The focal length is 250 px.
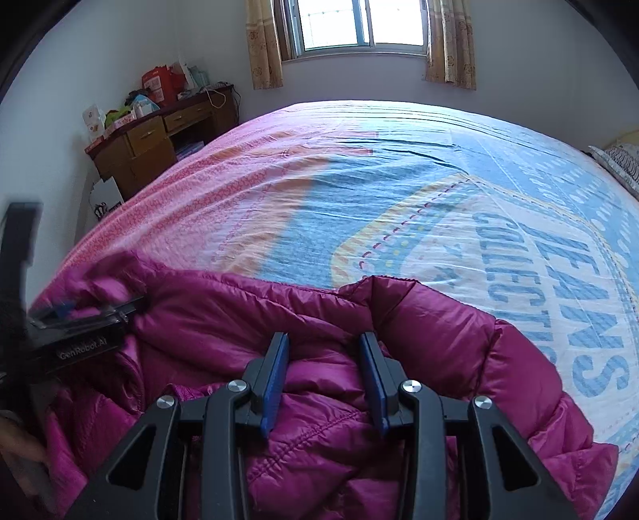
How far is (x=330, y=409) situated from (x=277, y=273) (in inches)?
4.37

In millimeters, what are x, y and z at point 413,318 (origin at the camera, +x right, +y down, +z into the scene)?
(43, 20, 113)

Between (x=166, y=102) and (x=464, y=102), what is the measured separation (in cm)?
215.0

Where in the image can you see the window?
[355,24]

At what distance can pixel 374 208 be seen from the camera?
8.58 inches

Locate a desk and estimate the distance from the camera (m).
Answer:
[151,147], 1.061 m

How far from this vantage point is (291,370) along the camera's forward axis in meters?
0.11

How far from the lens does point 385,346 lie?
117mm

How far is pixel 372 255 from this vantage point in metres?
0.18

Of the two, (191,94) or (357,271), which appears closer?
(357,271)

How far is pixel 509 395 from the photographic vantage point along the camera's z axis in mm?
75

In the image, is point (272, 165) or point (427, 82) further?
point (427, 82)

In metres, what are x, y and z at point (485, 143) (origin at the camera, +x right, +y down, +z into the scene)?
(0.323, -0.267, 0.362)

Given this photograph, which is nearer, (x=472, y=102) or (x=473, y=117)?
(x=473, y=117)

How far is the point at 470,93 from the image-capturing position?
108.0cm

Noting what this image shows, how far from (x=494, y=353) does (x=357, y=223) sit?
14.9cm

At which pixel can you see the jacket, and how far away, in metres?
(319, 320), 0.120 metres

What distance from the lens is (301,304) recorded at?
0.409 feet

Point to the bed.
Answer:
(359, 168)

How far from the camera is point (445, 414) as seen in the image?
0.07m
